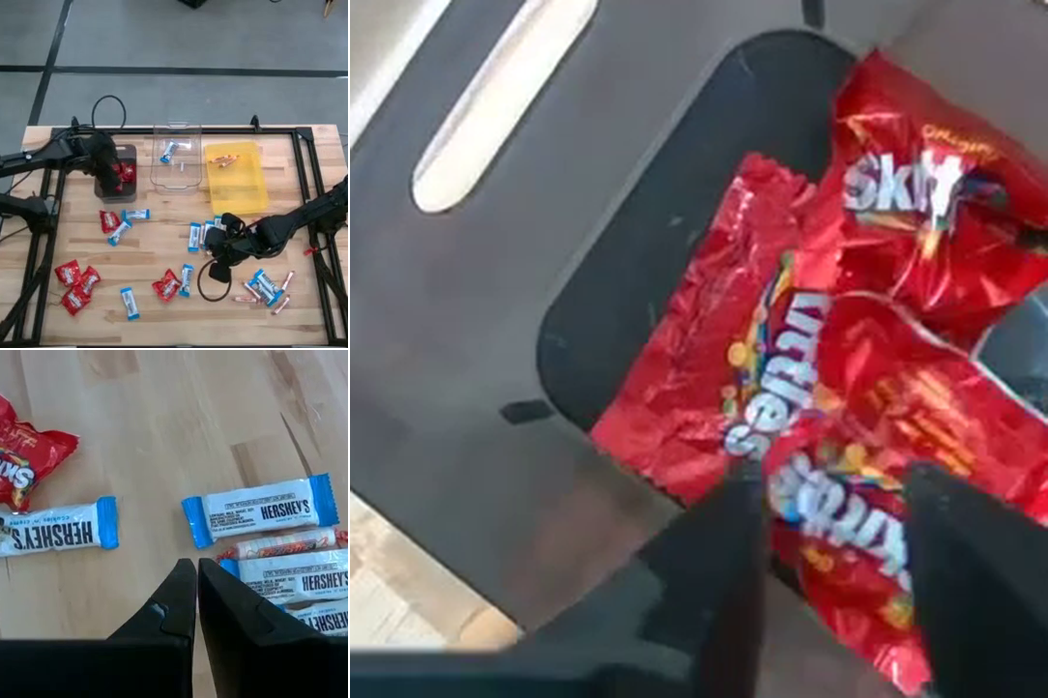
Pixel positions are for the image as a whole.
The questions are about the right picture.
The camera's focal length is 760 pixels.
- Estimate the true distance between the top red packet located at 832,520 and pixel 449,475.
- Estimated: 10.8cm.
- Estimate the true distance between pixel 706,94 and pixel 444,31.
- Estimated: 7.9cm.
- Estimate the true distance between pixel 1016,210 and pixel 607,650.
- Estimated: 14.3cm.
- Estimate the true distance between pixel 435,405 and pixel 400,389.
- Estimated: 1.2cm.
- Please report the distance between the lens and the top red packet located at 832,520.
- Around 16.7cm.
